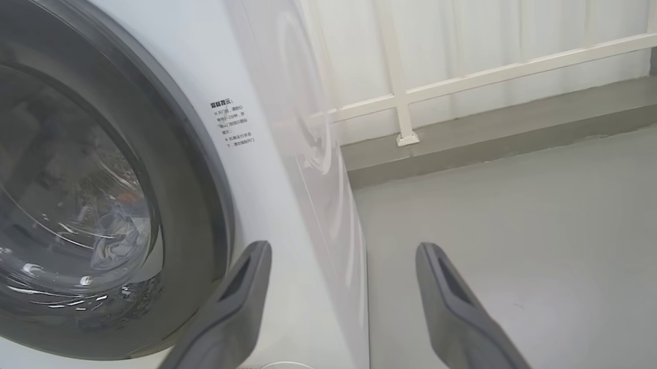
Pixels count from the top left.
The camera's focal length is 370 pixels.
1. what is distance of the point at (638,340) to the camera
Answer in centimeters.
53.3 centimeters
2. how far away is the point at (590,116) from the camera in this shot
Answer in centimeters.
111.9 centimeters
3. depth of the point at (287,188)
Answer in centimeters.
39.1 centimeters
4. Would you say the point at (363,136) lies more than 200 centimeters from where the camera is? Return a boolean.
false
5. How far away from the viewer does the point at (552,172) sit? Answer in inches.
40.9 inches
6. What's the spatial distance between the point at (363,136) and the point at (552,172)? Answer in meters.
0.659 meters
